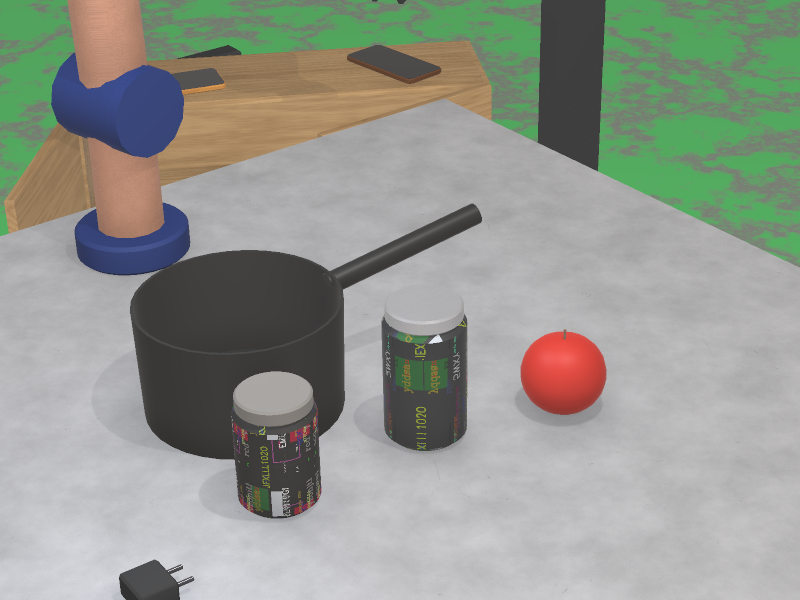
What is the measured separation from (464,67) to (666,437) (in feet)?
3.90

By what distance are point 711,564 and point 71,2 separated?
871mm

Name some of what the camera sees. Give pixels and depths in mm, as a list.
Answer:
- charger [151, 582]: 1308 mm

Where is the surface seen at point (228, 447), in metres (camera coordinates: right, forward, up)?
(-0.157, 1.488, -0.135)

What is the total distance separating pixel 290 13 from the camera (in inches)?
202.34

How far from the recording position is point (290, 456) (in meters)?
1.38

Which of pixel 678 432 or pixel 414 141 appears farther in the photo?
pixel 414 141

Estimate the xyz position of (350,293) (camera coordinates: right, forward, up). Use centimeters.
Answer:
(-5.4, 176.5, 0.7)

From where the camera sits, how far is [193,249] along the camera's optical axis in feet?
6.11

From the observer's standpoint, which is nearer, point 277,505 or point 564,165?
point 277,505

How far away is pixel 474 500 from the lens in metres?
1.43

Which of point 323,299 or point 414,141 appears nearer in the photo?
point 323,299

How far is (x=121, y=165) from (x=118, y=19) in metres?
0.17

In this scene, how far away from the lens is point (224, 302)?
5.349 ft

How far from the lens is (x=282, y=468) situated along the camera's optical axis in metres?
1.38

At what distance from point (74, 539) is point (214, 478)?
0.14 metres

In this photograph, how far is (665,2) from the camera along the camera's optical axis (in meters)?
5.17

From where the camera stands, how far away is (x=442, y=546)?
4.521ft
